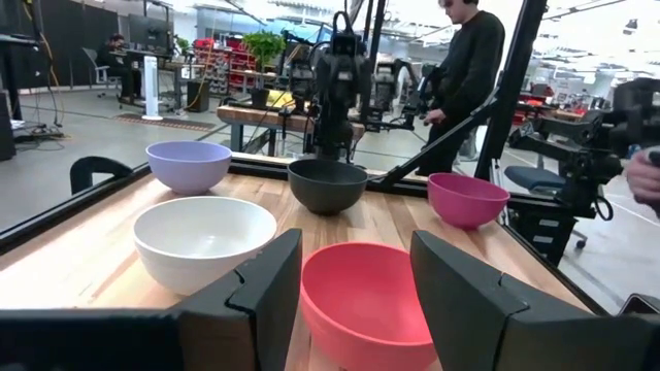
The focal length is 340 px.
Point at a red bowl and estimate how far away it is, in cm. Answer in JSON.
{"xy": [468, 200], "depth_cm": 58.6}
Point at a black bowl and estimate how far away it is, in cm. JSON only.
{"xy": [335, 194], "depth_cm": 56.1}
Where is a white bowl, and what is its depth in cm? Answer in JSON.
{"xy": [200, 233], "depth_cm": 44.7}
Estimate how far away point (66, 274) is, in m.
0.37
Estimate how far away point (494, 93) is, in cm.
72.0
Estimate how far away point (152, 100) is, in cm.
471.3
